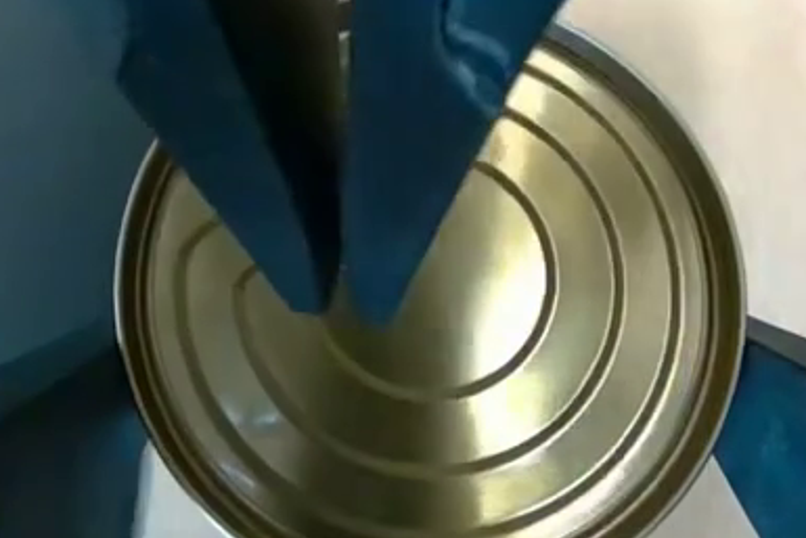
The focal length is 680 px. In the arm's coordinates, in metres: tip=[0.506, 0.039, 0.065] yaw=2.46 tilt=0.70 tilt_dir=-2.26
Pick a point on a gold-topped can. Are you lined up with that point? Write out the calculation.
Gold-topped can: pixel (432, 329)
Where the gripper would land if lowered vertically: (424, 327)
Error right in the image ≈ 0.000 m
Error up in the image ≈ -0.004 m
Image right, in the arm's axes = (cos(yaw), sin(yaw)) = (cos(2.46), sin(2.46)) = (-0.777, 0.630)
Image up, in the arm's axes = (-sin(yaw), cos(yaw)) = (-0.630, -0.777)
Move = error right × image right + error up × image up = 0.000 × (-0.777, 0.630) + (-0.004) × (-0.630, -0.777) = (0.003, 0.003) m
Target = tip + move = (0.506, 0.039) + (0.003, 0.003) = (0.509, 0.042) m
Length of the move = √(0.003² + 0.003²) = 0.004 m
Lined up (within 0.02 m)? 0.004 < 0.02, so yes
